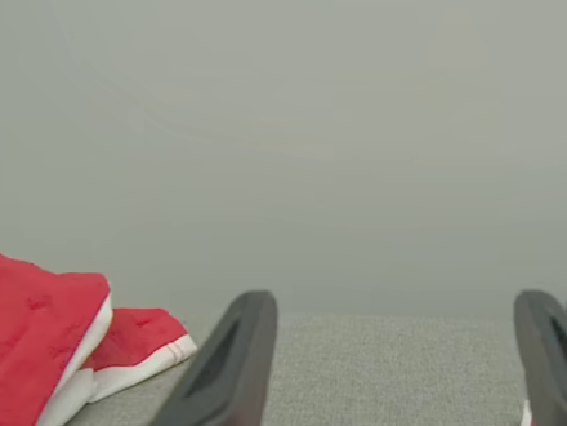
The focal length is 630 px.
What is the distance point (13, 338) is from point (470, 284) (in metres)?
0.515

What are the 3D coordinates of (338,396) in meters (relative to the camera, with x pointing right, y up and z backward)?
(0.029, -0.098, -0.327)

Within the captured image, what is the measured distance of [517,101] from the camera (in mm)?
643

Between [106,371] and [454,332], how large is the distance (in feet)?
0.688

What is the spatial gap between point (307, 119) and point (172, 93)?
139 mm

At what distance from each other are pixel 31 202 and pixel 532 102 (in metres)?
0.553

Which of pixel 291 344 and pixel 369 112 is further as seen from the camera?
pixel 369 112

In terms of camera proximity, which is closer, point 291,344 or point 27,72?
point 291,344

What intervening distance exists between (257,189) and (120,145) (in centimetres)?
14.7

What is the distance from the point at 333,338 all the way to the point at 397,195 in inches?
12.99

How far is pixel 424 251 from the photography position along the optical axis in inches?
27.80

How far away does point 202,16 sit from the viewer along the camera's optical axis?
672 mm

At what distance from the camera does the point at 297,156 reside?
2.290 ft

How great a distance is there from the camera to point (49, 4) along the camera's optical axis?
693 mm

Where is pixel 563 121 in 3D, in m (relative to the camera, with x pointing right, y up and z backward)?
(0.296, 0.100, -0.642)

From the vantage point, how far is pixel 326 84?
672 millimetres

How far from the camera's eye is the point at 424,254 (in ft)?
2.319

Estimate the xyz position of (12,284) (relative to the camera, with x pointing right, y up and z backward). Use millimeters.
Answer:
(-137, -39, -354)

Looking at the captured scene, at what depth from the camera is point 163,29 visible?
0.683 metres

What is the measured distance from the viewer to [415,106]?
0.662 meters
